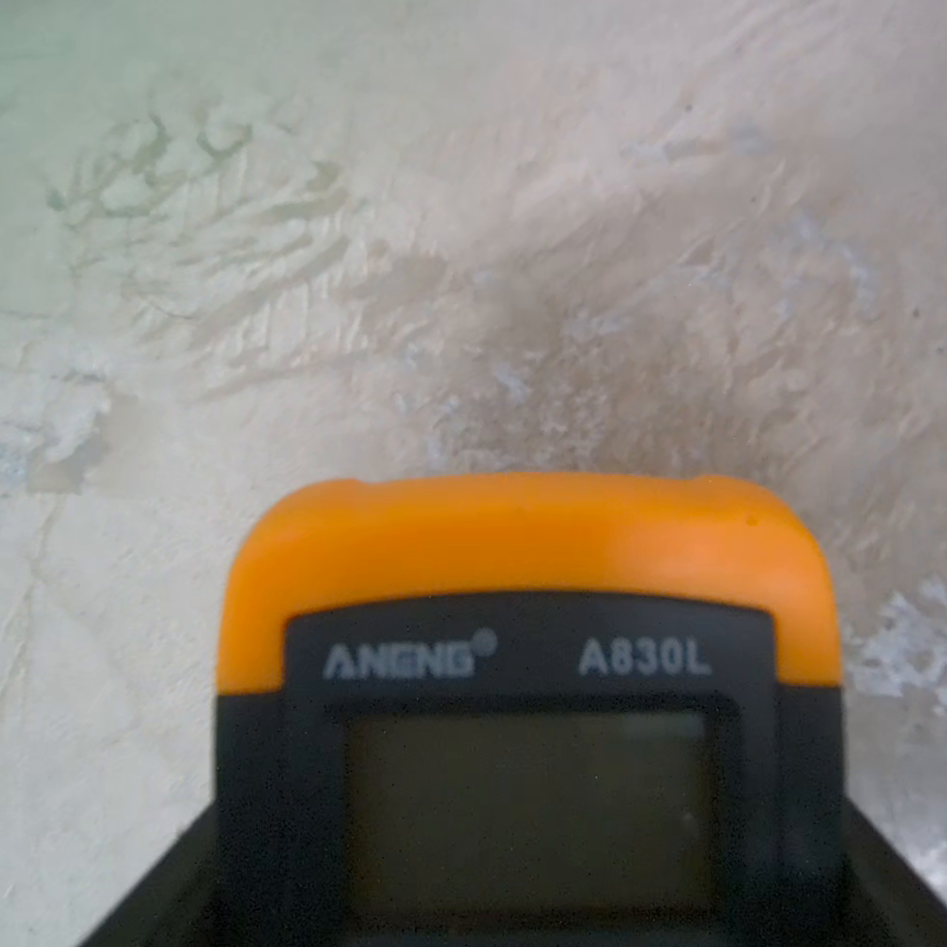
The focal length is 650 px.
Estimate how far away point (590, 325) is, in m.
0.12
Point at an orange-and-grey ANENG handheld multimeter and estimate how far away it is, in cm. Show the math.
Position in the image: (531, 669)
Opposite edges: (216, 739), (842, 739)
Size in the image = 842 - 216 = 626 px
True size ≈ 6.2 cm
Depth = focal length · true size / size in the image = 650 · 6.2 / 626 = 6.4 cm
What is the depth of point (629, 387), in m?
0.12
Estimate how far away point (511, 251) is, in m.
0.13
